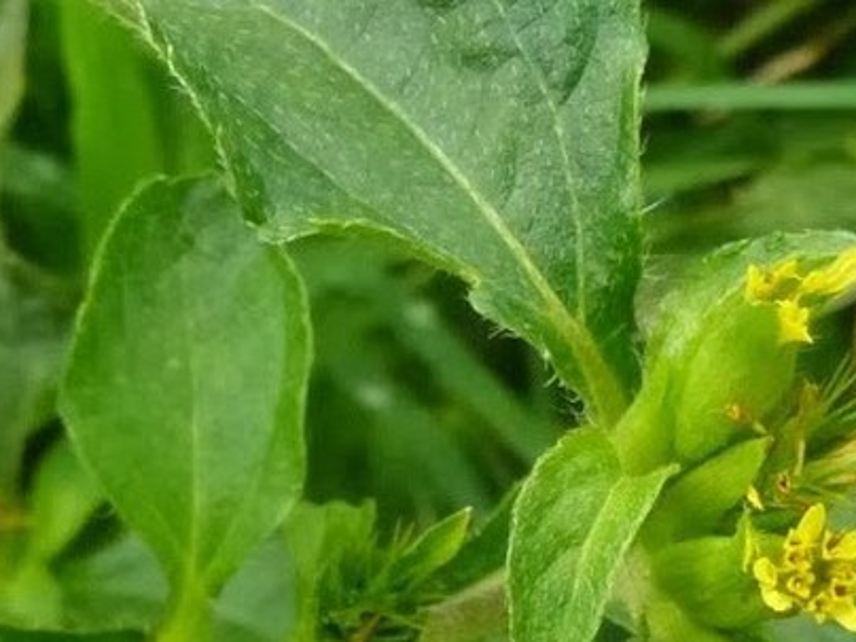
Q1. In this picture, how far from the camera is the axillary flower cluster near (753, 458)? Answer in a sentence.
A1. The axillary flower cluster near (753, 458) is at a depth of 124 mm.

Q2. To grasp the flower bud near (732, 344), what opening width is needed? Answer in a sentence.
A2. The estimated width of the flower bud near (732, 344) is 6 mm.

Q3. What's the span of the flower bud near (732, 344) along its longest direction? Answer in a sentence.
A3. The longest measurement of the flower bud near (732, 344) is around 12 mm.

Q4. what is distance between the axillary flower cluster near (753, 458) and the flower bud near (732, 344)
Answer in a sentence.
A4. The axillary flower cluster near (753, 458) and the flower bud near (732, 344) are 4 mm apart.

